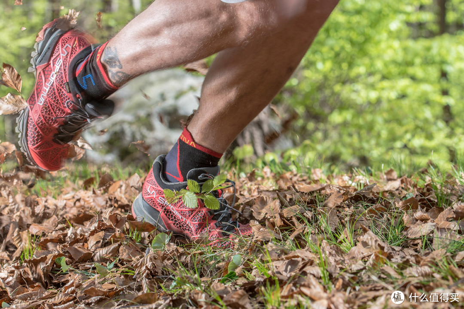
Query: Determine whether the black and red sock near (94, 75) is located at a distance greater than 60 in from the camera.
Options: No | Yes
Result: No
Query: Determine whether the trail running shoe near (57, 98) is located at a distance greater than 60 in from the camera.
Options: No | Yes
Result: No
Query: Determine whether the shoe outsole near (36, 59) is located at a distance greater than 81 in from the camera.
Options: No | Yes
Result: No
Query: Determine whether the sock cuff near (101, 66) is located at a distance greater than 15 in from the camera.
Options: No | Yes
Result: Yes
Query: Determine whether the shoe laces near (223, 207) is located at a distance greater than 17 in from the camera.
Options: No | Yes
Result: Yes
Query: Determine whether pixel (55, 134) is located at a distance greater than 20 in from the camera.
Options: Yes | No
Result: Yes
